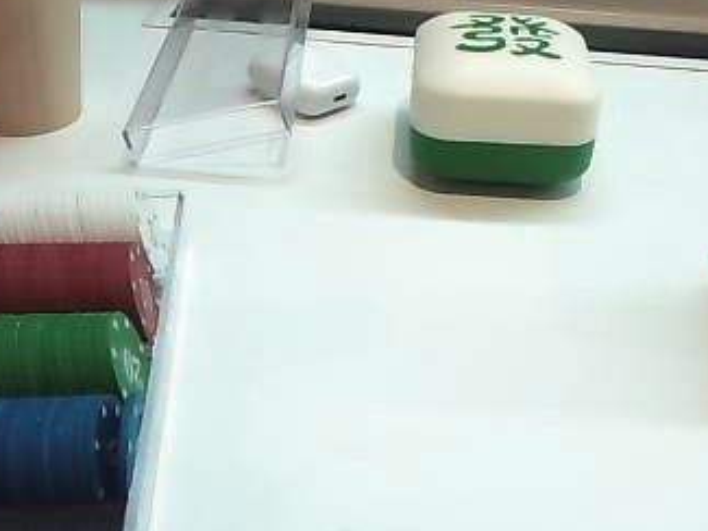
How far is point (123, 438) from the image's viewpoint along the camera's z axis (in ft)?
0.907

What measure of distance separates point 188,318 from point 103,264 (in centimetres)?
5.1

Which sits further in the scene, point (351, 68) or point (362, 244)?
point (351, 68)

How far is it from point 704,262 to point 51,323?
0.263 m

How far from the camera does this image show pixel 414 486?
12.06 inches

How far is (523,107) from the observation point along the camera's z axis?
0.426 m

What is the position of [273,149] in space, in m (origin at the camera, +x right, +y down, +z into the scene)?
(-0.039, -0.057, 0.482)

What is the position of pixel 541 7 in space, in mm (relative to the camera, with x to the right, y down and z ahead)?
(131, -181, 677)

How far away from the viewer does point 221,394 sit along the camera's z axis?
0.340 metres

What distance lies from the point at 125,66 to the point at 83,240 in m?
0.238

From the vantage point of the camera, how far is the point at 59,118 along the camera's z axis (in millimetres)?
496

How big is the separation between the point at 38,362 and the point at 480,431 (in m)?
0.138

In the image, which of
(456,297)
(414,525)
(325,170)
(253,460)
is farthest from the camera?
(325,170)

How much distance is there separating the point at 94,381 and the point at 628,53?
1.423ft

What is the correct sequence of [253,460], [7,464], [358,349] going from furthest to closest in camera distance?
[358,349], [253,460], [7,464]

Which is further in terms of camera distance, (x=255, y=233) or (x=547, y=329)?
(x=255, y=233)

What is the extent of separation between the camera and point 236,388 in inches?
13.50

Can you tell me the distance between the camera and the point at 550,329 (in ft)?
1.221

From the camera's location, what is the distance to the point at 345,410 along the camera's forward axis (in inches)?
13.15

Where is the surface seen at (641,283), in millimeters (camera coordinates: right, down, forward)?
(118, 8, 398)

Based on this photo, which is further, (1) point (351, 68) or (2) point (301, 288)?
(1) point (351, 68)

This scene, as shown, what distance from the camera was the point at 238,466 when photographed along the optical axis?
0.313 meters

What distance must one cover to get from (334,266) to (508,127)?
0.333 ft
